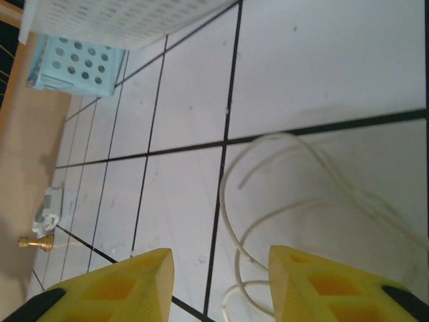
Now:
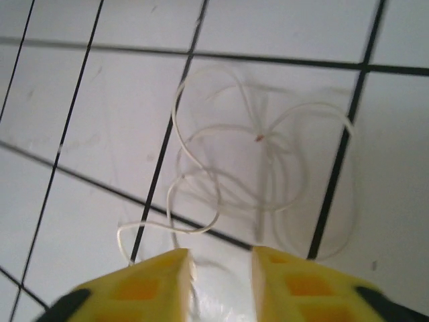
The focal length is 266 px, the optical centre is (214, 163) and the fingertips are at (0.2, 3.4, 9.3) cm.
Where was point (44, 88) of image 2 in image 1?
[120, 196]
